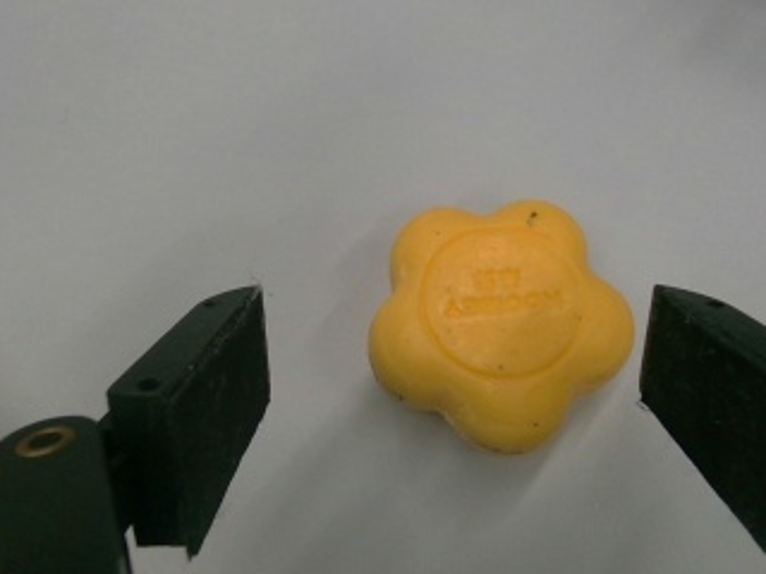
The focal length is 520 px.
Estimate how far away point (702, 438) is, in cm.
8.2
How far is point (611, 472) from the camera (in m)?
0.139
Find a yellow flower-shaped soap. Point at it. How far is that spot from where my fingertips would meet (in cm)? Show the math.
Where the fingertips would meet: pixel (444, 321), depth ≈ 11.4 cm
Yellow flower-shaped soap: pixel (499, 338), depth ≈ 11.7 cm
Forward = object depth - fingertip depth = 11.7 - 11.4 = 0.3 cm
Right of the fingertips ≈ 1.3 cm
Down from the fingertips ≈ 0.4 cm
Distance = √(forward² + right² + down²) = √(0.3² + 1.3² + 0.4²) = 1.4 cm
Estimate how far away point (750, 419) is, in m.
0.072
